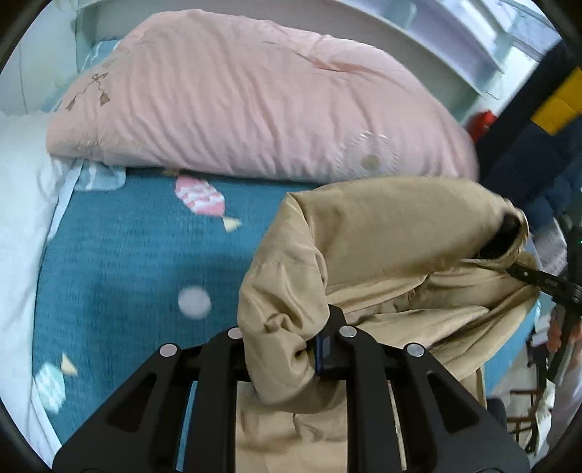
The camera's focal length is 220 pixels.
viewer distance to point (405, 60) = 25.2 inches
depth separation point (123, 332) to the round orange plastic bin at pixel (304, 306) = can't see any round orange plastic bin
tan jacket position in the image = (382, 247)
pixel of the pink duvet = (236, 109)
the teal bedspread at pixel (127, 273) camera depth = 9.5 inches
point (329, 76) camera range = 12.4 inches
